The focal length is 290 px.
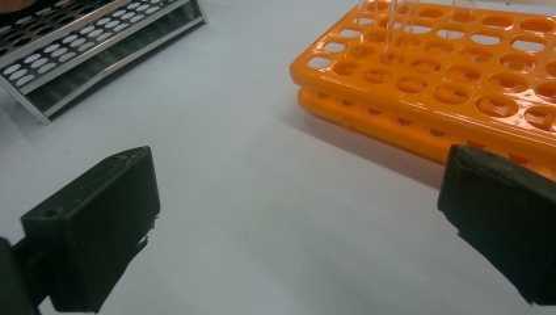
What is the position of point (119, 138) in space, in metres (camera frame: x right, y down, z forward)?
(-0.148, -0.019, 0.268)

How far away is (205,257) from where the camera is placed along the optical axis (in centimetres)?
17.6

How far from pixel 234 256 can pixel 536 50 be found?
225mm

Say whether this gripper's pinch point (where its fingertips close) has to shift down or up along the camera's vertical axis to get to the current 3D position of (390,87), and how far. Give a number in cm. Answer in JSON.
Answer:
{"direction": "up", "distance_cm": 5.2}

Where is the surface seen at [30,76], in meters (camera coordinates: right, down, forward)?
(-0.252, -0.084, 0.290)

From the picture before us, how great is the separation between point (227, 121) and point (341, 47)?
114mm

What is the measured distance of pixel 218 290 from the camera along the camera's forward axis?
0.531 ft

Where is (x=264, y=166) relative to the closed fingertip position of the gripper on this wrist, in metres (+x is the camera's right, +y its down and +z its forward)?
(-0.018, -0.002, 0.102)

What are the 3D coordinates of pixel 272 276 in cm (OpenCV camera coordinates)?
(-0.3, 6.7, 16.1)

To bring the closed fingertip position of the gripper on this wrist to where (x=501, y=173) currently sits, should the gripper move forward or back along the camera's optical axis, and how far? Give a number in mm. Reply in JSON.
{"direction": "back", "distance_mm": 46}

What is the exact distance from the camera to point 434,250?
15.4cm

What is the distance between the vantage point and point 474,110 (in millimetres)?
151

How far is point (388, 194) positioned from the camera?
0.181 m

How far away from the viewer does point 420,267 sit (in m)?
0.150

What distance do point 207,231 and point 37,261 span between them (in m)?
0.136

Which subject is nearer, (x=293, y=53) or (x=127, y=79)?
(x=293, y=53)

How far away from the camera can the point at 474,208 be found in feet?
0.241

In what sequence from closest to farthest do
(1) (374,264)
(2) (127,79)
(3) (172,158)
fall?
(1) (374,264) → (3) (172,158) → (2) (127,79)

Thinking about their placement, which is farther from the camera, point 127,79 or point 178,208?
point 127,79

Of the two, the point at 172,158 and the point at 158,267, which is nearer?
the point at 158,267

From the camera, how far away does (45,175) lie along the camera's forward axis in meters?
0.255

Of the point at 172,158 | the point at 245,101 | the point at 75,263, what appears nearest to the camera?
the point at 75,263

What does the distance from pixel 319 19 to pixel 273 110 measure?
0.557ft

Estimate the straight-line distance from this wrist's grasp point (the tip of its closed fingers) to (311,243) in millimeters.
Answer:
72

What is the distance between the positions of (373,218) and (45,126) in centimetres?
34.5

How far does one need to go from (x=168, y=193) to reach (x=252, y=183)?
0.065 metres

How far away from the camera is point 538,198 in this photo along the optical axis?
5.9 cm
